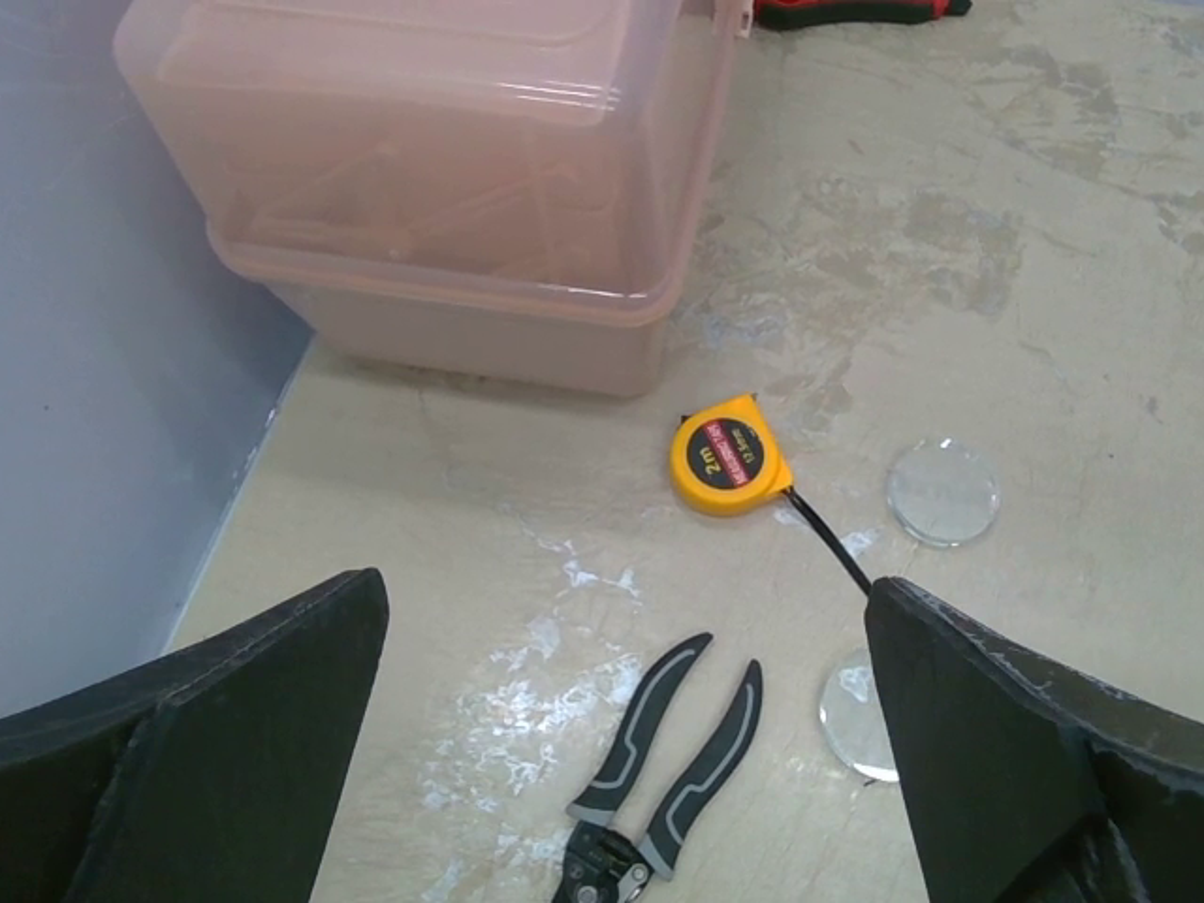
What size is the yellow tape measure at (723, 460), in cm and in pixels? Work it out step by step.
Real span: about 5.8 cm
Opposite edges: (700, 413), (748, 511)
Apparent span = sqrt((748 - 700)^2 + (511 - 413)^2) = 109 px
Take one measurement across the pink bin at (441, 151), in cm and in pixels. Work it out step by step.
Real span: about 21.2 cm
Opposite edges: (198, 197), (702, 197)
Apparent span = 702 - 198 = 504 px
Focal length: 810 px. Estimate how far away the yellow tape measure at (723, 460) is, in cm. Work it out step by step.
Depth = focal length * real span / apparent span = 810 * 5.8 / 109 = 43.1 cm
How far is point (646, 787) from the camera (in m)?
0.382
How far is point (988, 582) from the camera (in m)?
0.418
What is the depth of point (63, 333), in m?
0.354
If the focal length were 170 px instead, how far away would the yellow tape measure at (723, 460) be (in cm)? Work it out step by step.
Depth = focal length * real span / apparent span = 170 * 5.8 / 109 = 9.0 cm
